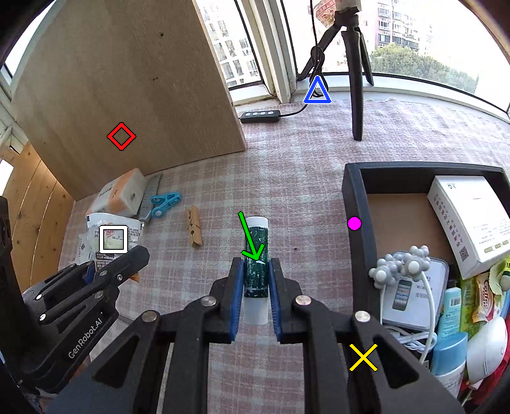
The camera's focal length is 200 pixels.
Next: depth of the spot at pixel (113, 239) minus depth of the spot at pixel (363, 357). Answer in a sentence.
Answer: Depth-wise, the spot at pixel (113, 239) exceeds the spot at pixel (363, 357) by 0.087 m.
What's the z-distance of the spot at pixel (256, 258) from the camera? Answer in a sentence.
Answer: The photo places the spot at pixel (256, 258) at a depth of 0.117 m.
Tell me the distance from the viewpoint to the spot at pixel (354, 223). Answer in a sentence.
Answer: The distance between the lens and the spot at pixel (354, 223) is 0.171 m.
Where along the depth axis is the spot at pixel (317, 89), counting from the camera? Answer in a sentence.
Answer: The camera sees the spot at pixel (317, 89) at a depth of 0.299 m.
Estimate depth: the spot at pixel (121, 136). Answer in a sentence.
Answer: From the lens, the spot at pixel (121, 136) is about 0.256 m away.
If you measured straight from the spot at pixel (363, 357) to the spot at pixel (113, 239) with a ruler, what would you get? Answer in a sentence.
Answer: From the spot at pixel (363, 357) to the spot at pixel (113, 239) it is 0.180 m.
